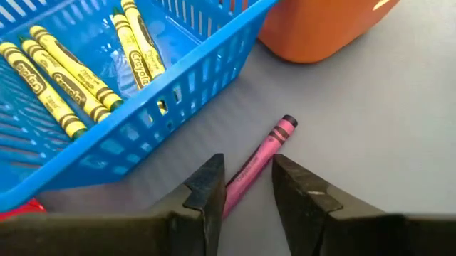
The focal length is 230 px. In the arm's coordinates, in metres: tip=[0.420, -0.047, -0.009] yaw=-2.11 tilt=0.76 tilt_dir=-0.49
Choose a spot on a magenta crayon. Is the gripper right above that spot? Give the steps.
Magenta crayon: pixel (260, 153)
Spot straight below the gripper: (250, 167)
Error right in the picture ~ 0.004 m
Error up in the picture ~ 0.005 m
Picture right, in the arm's axes = (cos(yaw), sin(yaw)) = (cos(-2.11), sin(-2.11)) = (-0.513, -0.858)
Picture up, in the arm's axes = (-sin(yaw), cos(yaw)) = (0.858, -0.513)
Move = error right * picture right + error up * picture up = 0.004 * (-0.513, -0.858) + 0.005 * (0.858, -0.513) = (0.002, -0.006) m
Target = tip + move = (0.420, -0.047) + (0.002, -0.006) = (0.422, -0.053) m
Length of the move = sqrt(0.002**2 + (-0.006)**2) = 0.006 m
Lined up (within 0.02 m)? 0.006 < 0.02, so yes
